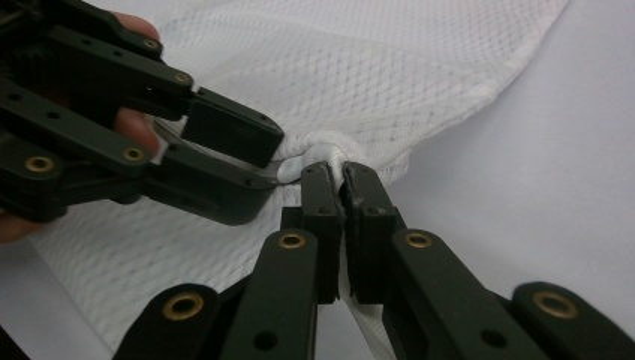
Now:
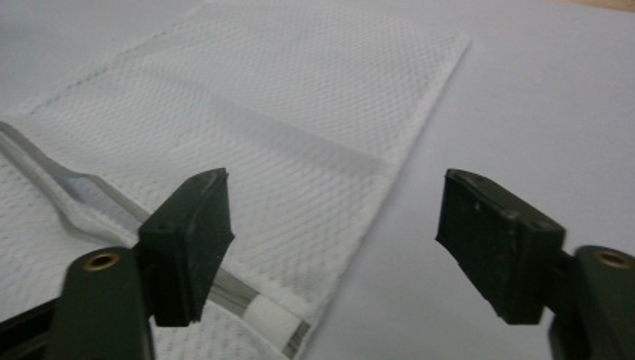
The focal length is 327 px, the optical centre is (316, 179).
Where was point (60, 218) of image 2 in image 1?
hidden
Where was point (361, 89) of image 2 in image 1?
[440, 48]
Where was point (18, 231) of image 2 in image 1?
hidden
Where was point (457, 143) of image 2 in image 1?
[561, 106]
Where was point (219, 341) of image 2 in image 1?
hidden
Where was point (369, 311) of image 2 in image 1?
hidden
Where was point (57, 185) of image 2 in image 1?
hidden
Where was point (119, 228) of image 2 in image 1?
hidden
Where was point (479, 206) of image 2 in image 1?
on the gripper
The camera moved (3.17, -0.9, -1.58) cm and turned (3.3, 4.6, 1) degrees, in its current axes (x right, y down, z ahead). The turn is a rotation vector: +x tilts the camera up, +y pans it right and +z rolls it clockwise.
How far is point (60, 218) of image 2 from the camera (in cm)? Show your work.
Same point in image 1: hidden, so can't triangulate
Depth: about 19.7 cm
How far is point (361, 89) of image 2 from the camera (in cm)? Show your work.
Same point in image 1: (440, 48)
Lens distortion: small
Without the rotation = (440, 48) rotated by (-3.3, -4.6, -1) degrees = (407, 71)
Shift in x = 407 - 361 = 46 px
Pixels from centre = 407 - 316 = 91 px
Depth = (focal length * move right - pixels from centre * move ahead) / shift = (327 * 3.17 - 91 * (-1.58)) / 46 = (1036.59 - (-143.78)) / 46 = 1180.37 / 46 = 25.7 cm
